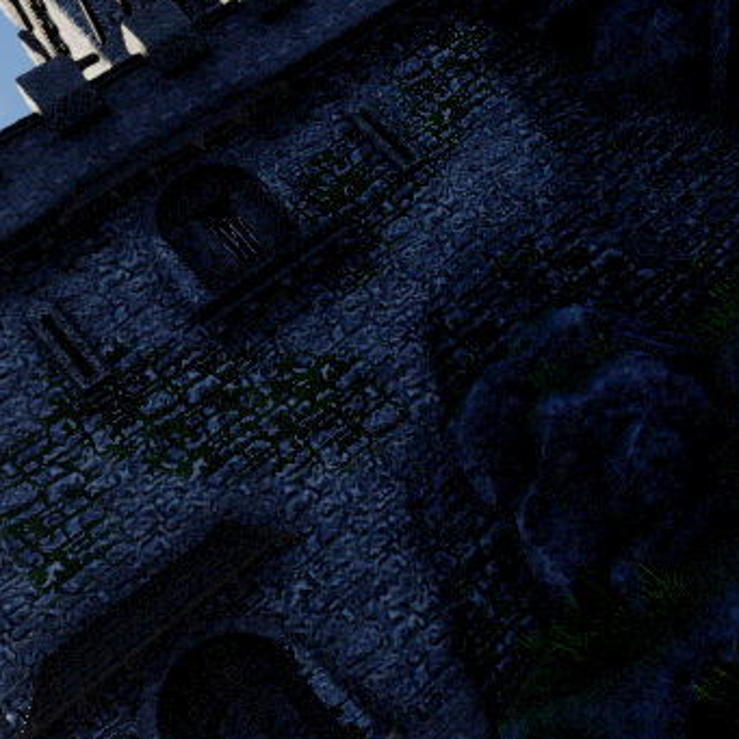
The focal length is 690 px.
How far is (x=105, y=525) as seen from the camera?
15027mm

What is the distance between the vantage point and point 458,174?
1838cm

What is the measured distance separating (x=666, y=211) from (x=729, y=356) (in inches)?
245

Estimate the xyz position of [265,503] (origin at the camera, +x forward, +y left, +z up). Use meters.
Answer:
(15.01, 2.17, -2.96)

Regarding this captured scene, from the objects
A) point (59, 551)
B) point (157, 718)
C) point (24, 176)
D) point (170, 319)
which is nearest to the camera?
point (157, 718)

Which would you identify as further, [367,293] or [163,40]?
[163,40]

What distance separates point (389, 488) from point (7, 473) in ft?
26.7

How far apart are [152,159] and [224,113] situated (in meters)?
2.08

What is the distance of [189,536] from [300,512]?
2336 millimetres

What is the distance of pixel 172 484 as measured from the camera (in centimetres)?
1532

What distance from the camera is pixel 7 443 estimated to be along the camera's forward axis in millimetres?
15946

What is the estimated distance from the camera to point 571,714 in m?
8.91

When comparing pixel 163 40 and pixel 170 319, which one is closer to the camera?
pixel 170 319

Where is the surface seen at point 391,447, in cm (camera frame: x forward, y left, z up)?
(1537, -55, -180)

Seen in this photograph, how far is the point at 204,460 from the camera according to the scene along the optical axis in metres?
15.5

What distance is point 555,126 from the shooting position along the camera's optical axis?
18.6 m

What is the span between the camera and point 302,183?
60.6ft

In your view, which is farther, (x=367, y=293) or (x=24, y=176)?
(x=24, y=176)

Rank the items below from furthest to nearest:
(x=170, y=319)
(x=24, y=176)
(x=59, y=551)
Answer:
(x=24, y=176) > (x=170, y=319) > (x=59, y=551)

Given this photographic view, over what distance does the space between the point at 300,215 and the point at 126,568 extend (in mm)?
9119

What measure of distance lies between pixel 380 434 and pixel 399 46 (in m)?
11.2

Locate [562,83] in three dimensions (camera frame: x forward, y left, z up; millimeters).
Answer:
(19312, -5301, 7560)

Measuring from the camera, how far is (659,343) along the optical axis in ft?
45.3
